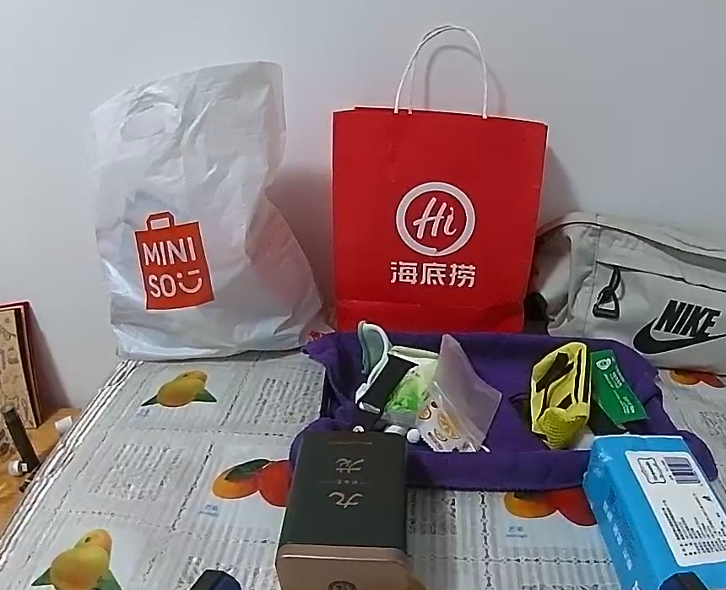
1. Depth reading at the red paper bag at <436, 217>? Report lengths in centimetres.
Around 56.6 centimeters
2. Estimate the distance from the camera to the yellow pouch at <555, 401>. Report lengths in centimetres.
Around 43.4 centimeters
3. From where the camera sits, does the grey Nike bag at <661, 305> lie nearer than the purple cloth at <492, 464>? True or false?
False
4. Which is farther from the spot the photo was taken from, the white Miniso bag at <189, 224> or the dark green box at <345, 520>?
The white Miniso bag
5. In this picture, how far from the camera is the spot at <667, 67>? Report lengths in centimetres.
Around 58.3 centimeters
